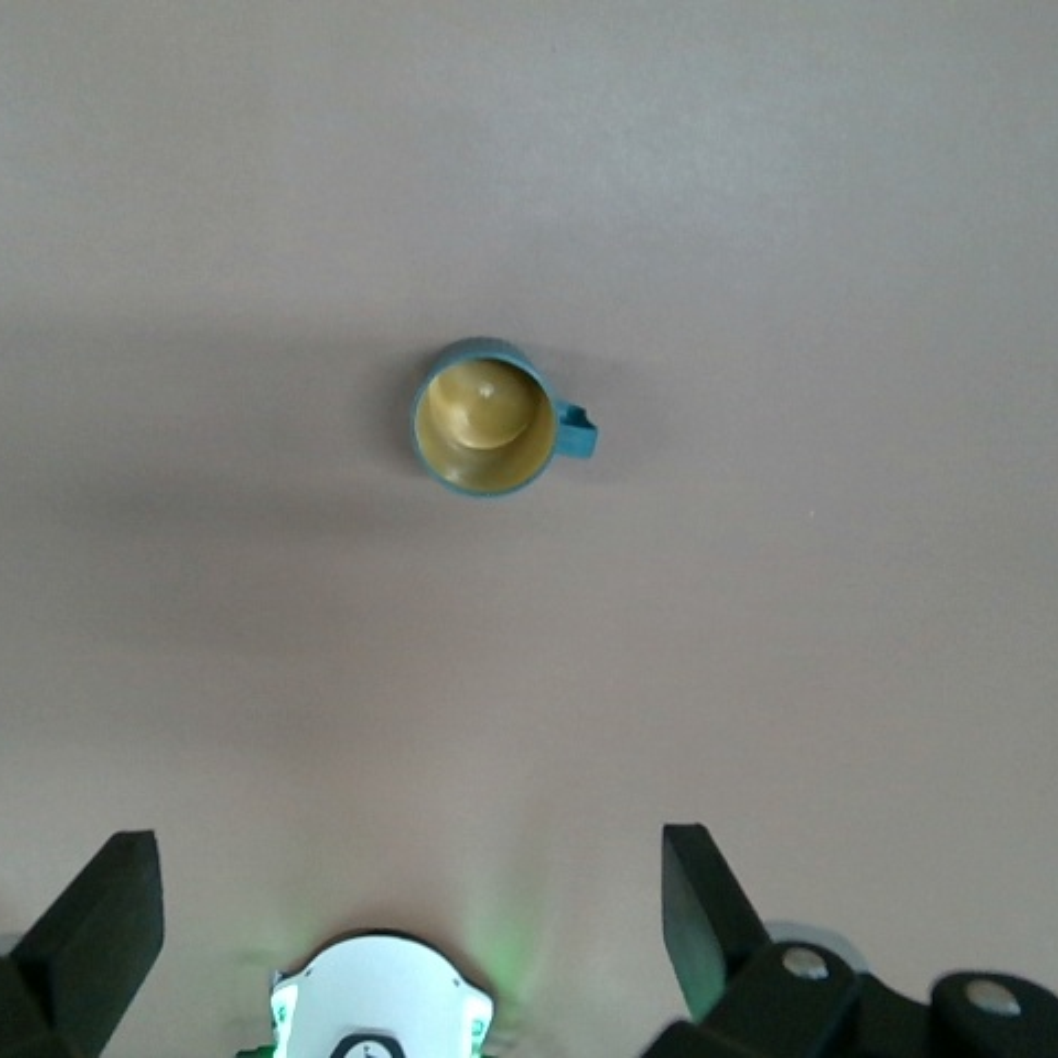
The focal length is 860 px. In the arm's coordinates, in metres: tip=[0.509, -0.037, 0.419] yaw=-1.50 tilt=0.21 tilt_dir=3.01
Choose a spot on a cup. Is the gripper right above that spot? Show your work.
Cup: at (490, 417)
Where the gripper would land: (472, 421)
Error right in the picture ≈ 0.012 m
Error up in the picture ≈ 0.002 m
Picture right, in the arm's axes = (cos(yaw), sin(yaw)) = (cos(-1.50), sin(-1.50)) = (0.071, -0.997)
Picture up, in the arm's axes = (-sin(yaw), cos(yaw)) = (0.997, 0.071)
Move = error right * picture right + error up * picture up = 0.012 * (0.071, -0.997) + 0.002 * (0.997, 0.071) = (0.003, -0.012) m
Goal = tip + move = (0.509, -0.037) + (0.003, -0.012) = (0.512, -0.049) m
Length of the move = sqrt(0.003^2 + (-0.012)^2) = 0.012 m
Lined up (within 0.02 m)? 0.012 < 0.02, so yes
